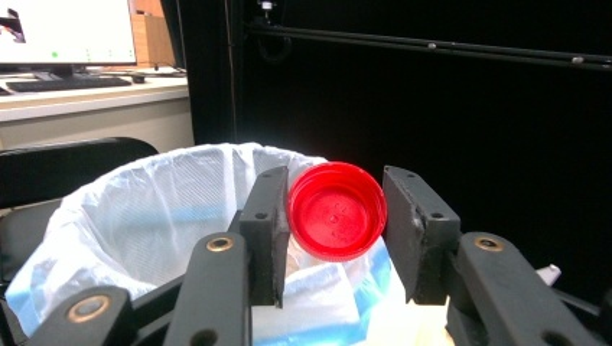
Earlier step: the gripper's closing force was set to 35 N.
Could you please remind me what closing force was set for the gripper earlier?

35 N

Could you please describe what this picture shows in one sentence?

A dark robotic gripper holds a round red cap-like object in front of a bin lined with a white plastic bag, with a desk and a lit monitor in the background.

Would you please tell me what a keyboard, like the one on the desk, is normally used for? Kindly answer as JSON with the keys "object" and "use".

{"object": "keyboard", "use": "typing text and commands into a computer"}

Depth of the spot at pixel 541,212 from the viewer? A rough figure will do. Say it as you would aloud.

One thousand forty-nine millimetres

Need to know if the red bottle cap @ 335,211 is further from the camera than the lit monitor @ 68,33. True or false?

False

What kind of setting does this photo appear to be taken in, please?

An indoor office or lab workspace

